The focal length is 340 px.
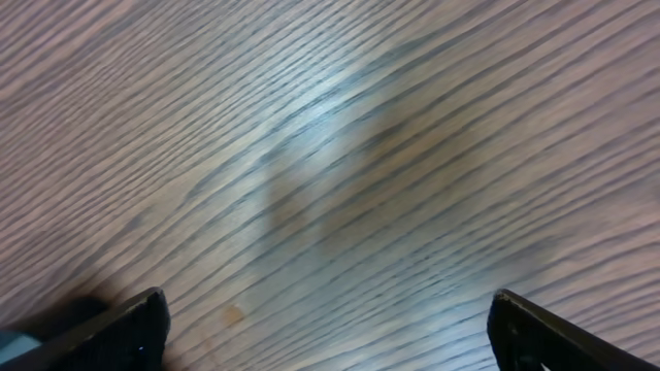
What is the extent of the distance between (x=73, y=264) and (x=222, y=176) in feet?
0.350

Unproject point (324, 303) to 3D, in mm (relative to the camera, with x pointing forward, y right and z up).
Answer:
(181, -1, -65)

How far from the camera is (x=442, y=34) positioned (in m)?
0.152

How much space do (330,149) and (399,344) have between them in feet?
0.368

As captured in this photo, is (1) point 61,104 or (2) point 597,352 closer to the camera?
(2) point 597,352

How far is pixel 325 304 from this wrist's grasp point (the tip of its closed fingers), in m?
0.092

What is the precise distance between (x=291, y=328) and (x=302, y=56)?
144mm

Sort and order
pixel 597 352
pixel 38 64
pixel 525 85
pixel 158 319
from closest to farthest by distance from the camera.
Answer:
pixel 597 352, pixel 158 319, pixel 525 85, pixel 38 64

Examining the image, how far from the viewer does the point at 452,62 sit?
154 mm

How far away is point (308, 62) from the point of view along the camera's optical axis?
160 mm

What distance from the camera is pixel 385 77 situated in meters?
0.158

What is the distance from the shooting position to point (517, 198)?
162 millimetres

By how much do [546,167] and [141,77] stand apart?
20.4cm

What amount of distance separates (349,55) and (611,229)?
152 millimetres

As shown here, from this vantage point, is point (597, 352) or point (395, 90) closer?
point (597, 352)

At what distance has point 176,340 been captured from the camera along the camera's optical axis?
0.638 feet

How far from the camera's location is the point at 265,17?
0.158 metres

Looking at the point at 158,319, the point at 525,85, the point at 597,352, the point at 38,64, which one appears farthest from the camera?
the point at 38,64

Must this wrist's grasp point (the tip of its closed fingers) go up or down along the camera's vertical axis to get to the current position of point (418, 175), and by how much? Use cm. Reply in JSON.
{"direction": "up", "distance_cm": 3.9}

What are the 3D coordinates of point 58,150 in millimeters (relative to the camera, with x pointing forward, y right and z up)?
(180, -146, 18)

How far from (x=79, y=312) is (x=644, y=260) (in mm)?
295

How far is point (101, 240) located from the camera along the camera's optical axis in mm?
187

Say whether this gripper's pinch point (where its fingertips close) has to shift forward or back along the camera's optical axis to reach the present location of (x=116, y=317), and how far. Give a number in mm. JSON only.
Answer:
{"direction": "back", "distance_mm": 21}

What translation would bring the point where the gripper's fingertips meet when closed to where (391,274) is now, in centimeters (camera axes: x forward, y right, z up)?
(8.0, 3.4, -1.2)

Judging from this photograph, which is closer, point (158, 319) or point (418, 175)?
point (158, 319)

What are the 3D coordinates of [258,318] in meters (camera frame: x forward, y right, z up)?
(0.187, -0.038, -0.076)

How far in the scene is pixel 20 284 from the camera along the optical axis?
0.198 m
